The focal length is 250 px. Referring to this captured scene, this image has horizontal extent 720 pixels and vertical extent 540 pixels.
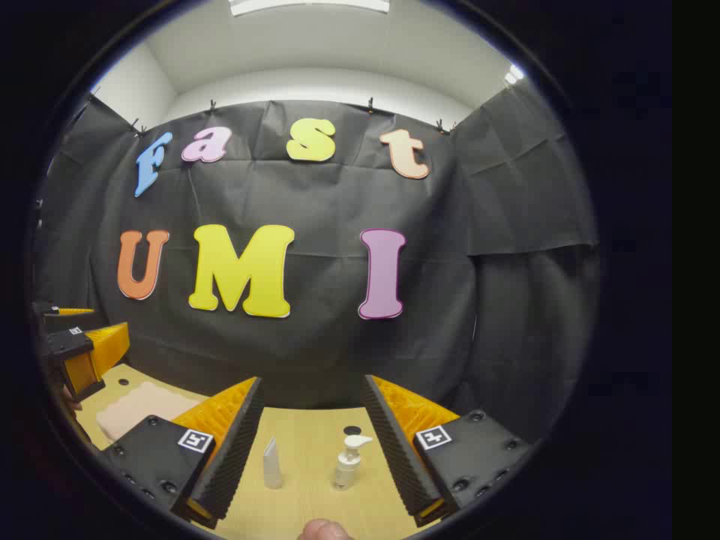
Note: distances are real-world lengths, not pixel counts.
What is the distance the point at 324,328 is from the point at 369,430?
411 millimetres

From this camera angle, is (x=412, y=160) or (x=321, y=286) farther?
(x=412, y=160)

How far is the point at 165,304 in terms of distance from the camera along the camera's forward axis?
0.628m

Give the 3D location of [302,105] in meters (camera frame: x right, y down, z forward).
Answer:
(-0.197, -0.806, 0.763)

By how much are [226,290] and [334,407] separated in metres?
0.596

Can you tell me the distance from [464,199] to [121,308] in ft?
5.231

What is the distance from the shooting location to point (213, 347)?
2.040 ft

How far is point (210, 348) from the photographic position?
0.621m

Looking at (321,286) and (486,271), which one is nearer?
(321,286)

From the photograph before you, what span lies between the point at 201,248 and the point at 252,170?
0.364m

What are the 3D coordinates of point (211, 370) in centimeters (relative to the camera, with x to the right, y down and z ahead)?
(-48.6, 39.5, 61.8)

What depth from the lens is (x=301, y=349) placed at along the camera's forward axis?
67.8 centimetres

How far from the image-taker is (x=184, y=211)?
0.683 meters

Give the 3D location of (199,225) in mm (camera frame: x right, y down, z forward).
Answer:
(-547, -184, 675)

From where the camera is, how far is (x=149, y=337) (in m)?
0.596

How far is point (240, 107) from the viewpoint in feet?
2.344

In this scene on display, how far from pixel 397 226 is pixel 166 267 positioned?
0.854 m

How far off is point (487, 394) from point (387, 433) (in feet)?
3.251

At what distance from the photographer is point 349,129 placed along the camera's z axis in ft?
2.646

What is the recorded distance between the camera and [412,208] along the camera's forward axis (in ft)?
2.677

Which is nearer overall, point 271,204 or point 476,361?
point 271,204
